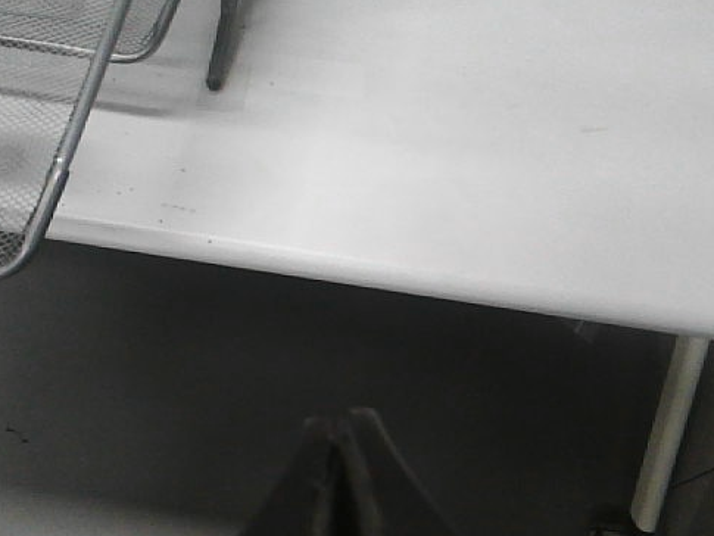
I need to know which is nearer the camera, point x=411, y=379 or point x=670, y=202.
point x=670, y=202

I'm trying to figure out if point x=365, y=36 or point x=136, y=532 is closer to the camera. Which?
point x=365, y=36

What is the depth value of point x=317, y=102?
roughly 469 millimetres

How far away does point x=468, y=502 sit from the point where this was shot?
roughly 1066 millimetres

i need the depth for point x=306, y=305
roughly 1191 millimetres

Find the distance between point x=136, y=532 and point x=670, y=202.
roughly 877 millimetres

